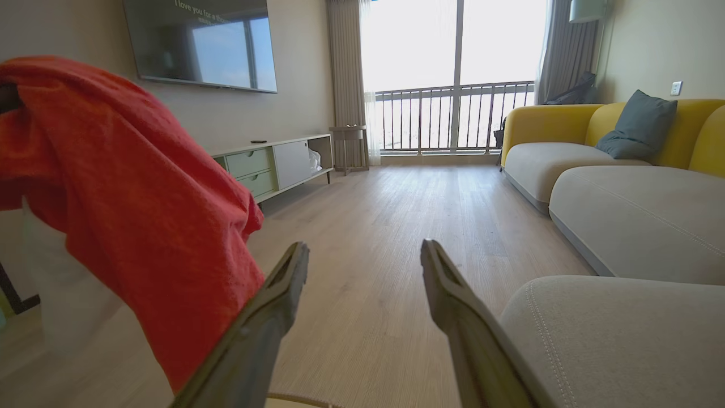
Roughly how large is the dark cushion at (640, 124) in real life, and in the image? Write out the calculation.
Physical size ≈ 34.6 cm
Edge pixels: (621, 159), (657, 97)
Size in pixels = √((657 - 621)² + (159 - 97)²) = 72 px
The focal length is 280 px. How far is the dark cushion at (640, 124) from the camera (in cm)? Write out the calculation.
Distance from the camera = focal length · physical size / size in pixels = 280 · 34.6 / 72 = 134.6 cm
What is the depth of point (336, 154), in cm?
334.8
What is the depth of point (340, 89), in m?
3.44
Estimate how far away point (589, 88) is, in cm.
261.7
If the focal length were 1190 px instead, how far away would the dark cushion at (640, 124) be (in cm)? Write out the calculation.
Distance from the camera = focal length · physical size / size in pixels = 1190 · 34.6 / 72 = 571.9 cm
